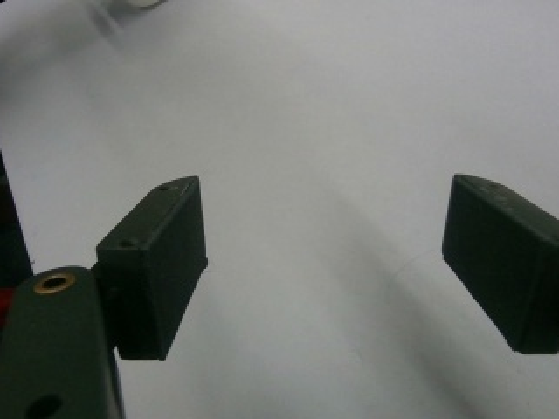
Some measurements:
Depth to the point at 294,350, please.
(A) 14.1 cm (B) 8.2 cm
A
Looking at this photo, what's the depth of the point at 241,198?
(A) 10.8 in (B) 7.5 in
B
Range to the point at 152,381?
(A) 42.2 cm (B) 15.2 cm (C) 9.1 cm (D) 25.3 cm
B
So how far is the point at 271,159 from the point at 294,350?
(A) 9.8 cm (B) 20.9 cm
A
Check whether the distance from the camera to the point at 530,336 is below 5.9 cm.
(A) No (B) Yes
A
